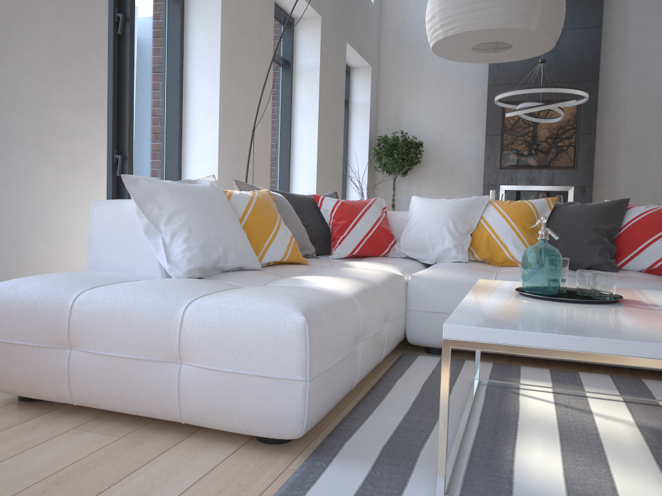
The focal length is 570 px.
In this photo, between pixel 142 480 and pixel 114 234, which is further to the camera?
pixel 114 234

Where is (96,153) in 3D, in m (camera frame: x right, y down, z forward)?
(-1.36, -0.55, 3.34)

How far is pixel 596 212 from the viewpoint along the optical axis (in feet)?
10.5

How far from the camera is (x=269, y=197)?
2.96 m

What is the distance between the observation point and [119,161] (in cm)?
406

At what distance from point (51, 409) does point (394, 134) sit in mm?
7450

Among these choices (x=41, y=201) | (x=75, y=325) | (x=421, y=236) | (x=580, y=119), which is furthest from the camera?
(x=580, y=119)

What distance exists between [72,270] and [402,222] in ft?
6.61

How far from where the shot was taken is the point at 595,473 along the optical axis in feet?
5.11

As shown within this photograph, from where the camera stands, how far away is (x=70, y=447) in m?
1.65

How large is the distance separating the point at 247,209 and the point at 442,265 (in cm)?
115

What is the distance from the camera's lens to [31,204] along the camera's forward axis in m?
2.91

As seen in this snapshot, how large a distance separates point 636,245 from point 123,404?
2.67 m

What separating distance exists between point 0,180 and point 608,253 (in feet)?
10.2

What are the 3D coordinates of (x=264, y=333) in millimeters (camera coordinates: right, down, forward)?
(-186, 240, 1610)

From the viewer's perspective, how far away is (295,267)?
2.75 meters

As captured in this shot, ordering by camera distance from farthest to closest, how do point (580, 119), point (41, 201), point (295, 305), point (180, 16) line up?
point (580, 119)
point (180, 16)
point (41, 201)
point (295, 305)

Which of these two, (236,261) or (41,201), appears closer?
(236,261)

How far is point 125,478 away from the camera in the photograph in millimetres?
1466

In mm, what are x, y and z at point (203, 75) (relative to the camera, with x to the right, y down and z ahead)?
(-1030, -1397, 4648)

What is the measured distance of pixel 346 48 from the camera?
7.65 m

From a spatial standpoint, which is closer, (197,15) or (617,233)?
(617,233)

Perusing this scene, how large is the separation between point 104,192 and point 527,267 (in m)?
2.54
